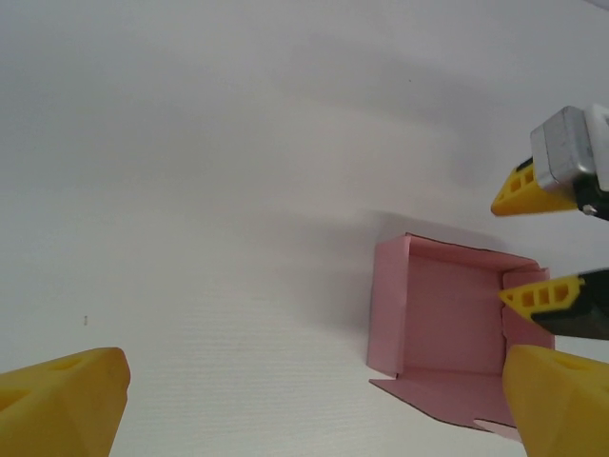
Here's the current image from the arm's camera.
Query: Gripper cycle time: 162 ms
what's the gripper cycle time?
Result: 162 ms
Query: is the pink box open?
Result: Yes, it's open.
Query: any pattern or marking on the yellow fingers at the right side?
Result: They have a row of dark slots or holes along them.
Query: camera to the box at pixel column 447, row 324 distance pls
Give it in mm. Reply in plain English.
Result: About 333 mm.
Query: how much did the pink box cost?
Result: Can't tell from a photo.
